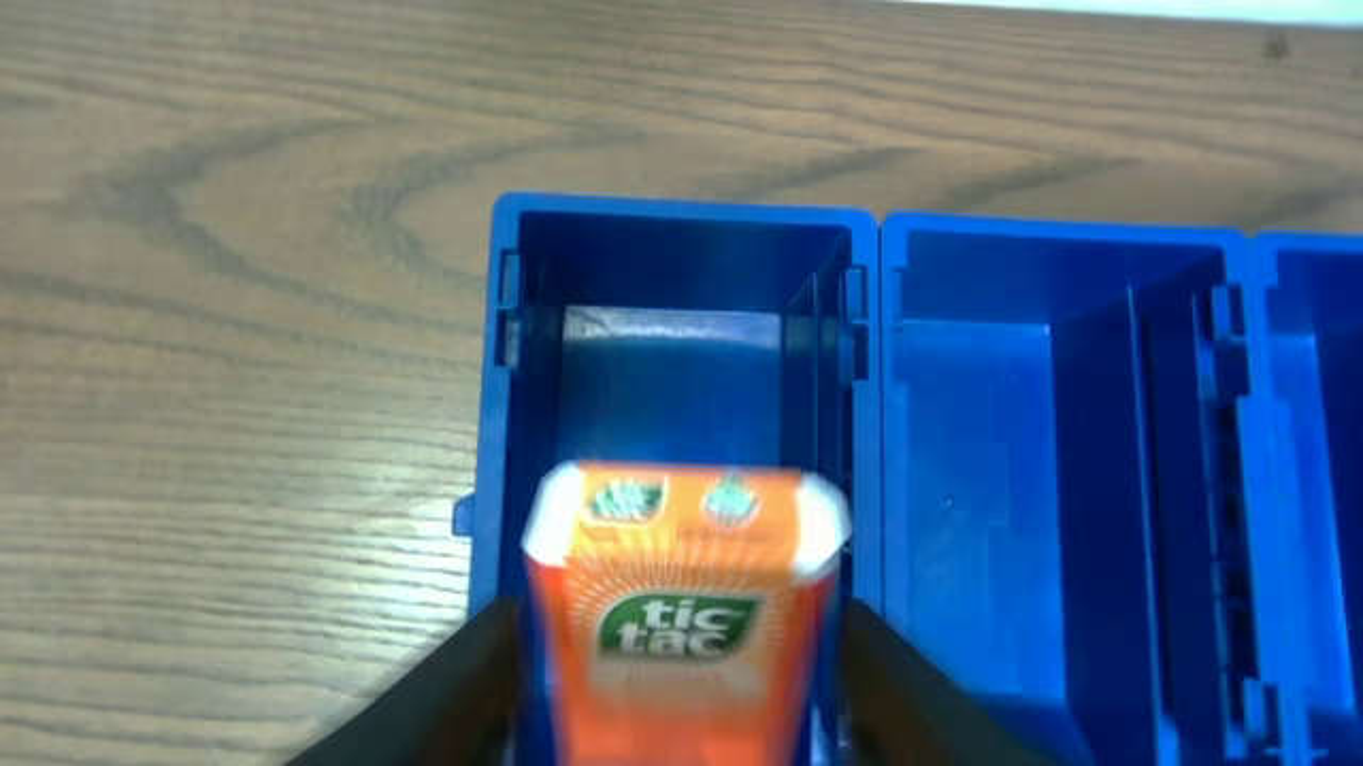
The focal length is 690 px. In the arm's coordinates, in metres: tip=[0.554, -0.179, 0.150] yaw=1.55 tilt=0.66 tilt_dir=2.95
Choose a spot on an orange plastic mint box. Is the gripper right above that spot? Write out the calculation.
Orange plastic mint box: at (682, 607)
Spot straight below the gripper: (668, 640)
Offset right in the image ≈ 0.000 m
Offset up in the image ≈ 0.007 m
Image right, in the arm's axes = (cos(yaw), sin(yaw)) = (cos(1.55), sin(1.55)) = (0.021, 1.000)
Image up, in the arm's axes = (-sin(yaw), cos(yaw)) = (-1.000, 0.021)
Move = offset right · image right + offset up · image up = 0.000 · (0.021, 1.000) + 0.007 · (-1.000, 0.021) = (-0.007, 0.000) m
Goal = tip + move = (0.554, -0.179) + (-0.007, 0.000) = (0.547, -0.179) m
Distance to move = √((-0.007)² + 0.000²) = 0.007 m
Lined up (within 0.02 m)? 0.007 < 0.02, so yes
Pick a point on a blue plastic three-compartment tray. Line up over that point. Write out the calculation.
Blue plastic three-compartment tray: at (682, 209)
Spot straight below the gripper: (668, 640)
Offset right in the image ≈ 0.006 m
Offset up in the image ≈ 0.094 m
Image right, in the arm's axes = (cos(yaw), sin(yaw)) = (cos(1.55), sin(1.55)) = (0.021, 1.000)
Image up, in the arm's axes = (-sin(yaw), cos(yaw)) = (-1.000, 0.021)
Move = offset right · image right + offset up · image up = 0.006 · (0.021, 1.000) + 0.094 · (-1.000, 0.021) = (-0.094, 0.008) m
Goal = tip + move = (0.554, -0.179) + (-0.094, 0.008) = (0.460, -0.171) m
Distance to move = √((-0.094)² + 0.008²) = 0.094 m
Lined up already (within 0.02 m)? 0.094 ≥ 0.02, so no
